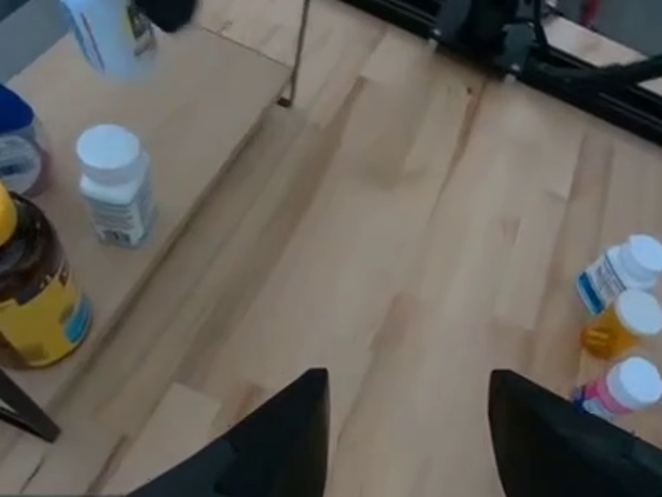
the small white bottle located at x=114, y=184 measured length: 88 mm.
greater camera distance (the white-capped bottle located at x=624, y=391, the small white bottle located at x=114, y=184): The white-capped bottle.
